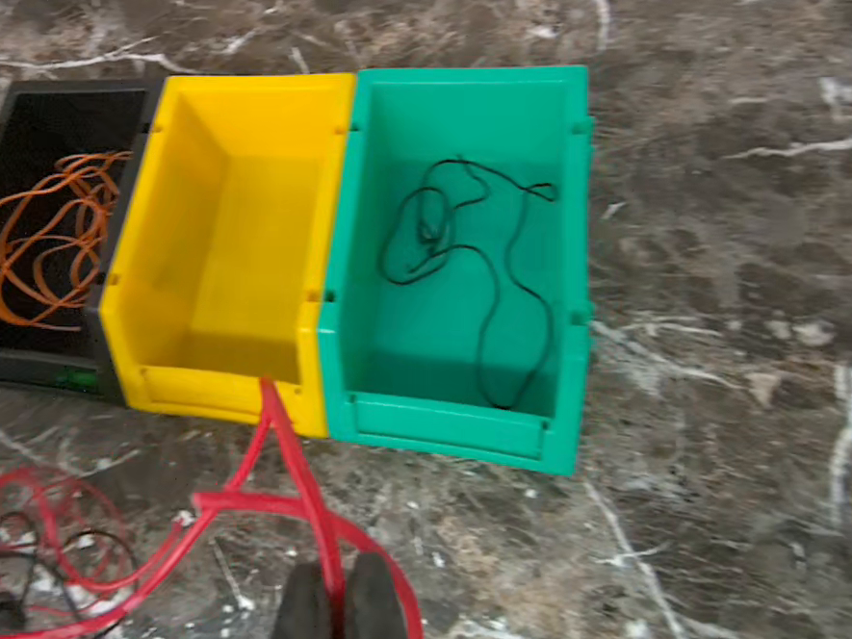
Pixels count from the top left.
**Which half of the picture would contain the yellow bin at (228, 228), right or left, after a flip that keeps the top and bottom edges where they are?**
Right.

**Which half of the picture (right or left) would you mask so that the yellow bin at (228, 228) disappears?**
Left.

